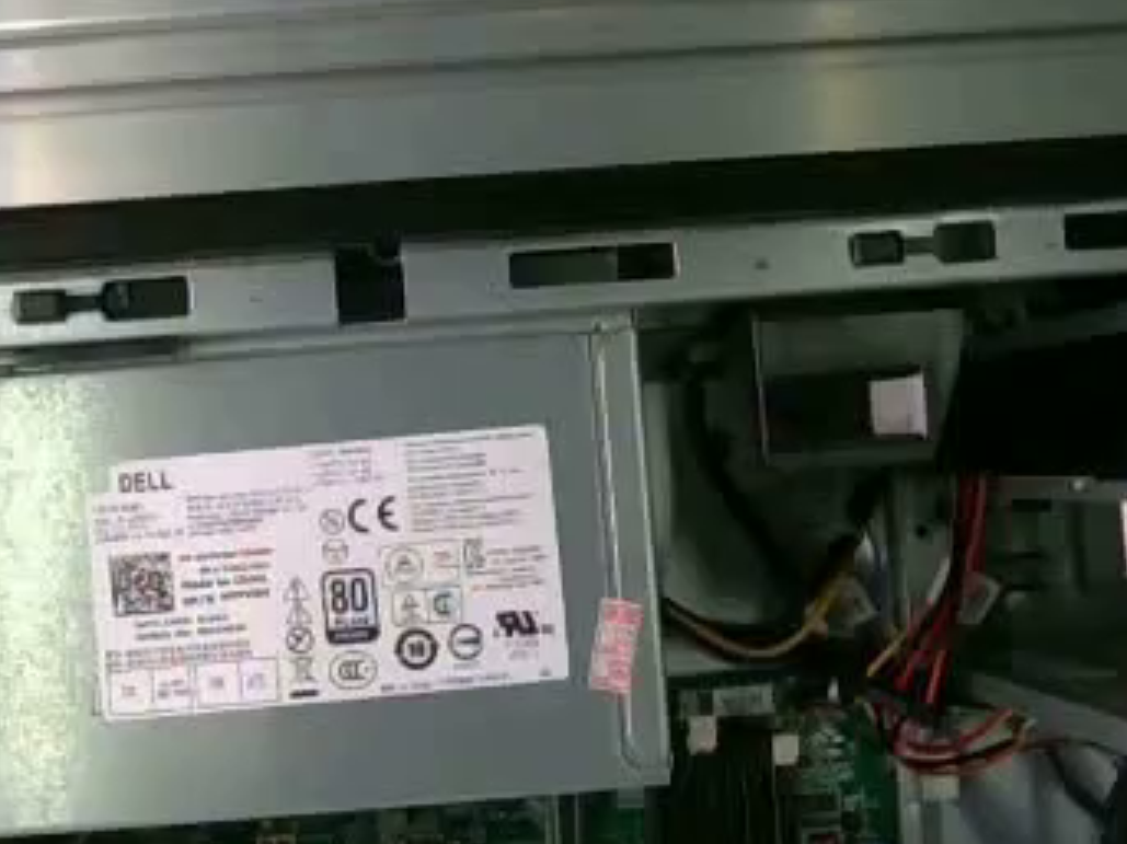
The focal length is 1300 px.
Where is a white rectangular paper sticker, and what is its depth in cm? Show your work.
Pixel: (326, 569)
Endpoints: (93, 594), (557, 553)
Apparent span = sqrt((557 - 93)^2 + (594 - 553)^2) = 466 px
Real span ≈ 7.7 cm
Distance from the camera = focal length * real span / apparent span = 1300 * 7.7 / 466 = 21.5 cm
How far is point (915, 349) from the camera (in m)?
0.223
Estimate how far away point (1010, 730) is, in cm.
34.3
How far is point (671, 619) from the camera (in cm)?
34.2
